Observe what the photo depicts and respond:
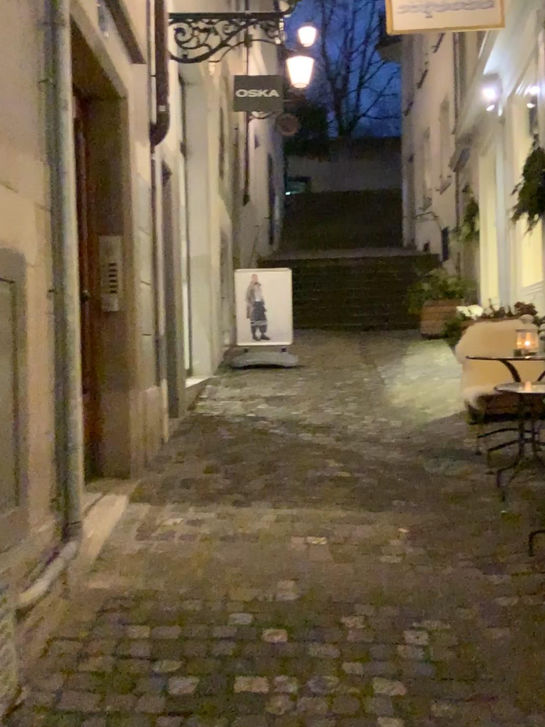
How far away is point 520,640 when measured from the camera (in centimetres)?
270

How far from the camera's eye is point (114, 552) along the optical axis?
11.3ft

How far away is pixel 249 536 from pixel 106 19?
2.48 metres

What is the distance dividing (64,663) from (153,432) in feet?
8.31

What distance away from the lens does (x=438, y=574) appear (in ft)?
10.6

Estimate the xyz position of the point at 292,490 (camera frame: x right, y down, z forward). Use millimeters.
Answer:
(105, 674, 4386)

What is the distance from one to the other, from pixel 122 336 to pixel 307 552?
1728 millimetres

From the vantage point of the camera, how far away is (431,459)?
4.96 meters

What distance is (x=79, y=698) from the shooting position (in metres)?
2.33

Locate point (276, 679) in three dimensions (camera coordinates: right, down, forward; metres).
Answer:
(0.01, 0.93, 2.44)

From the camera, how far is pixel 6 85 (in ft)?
7.83

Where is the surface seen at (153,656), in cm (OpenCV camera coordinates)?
(-37, 90, 257)

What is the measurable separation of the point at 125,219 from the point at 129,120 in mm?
549

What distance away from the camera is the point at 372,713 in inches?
89.6

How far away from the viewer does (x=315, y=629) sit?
9.08 ft

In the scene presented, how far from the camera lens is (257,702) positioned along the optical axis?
2326mm
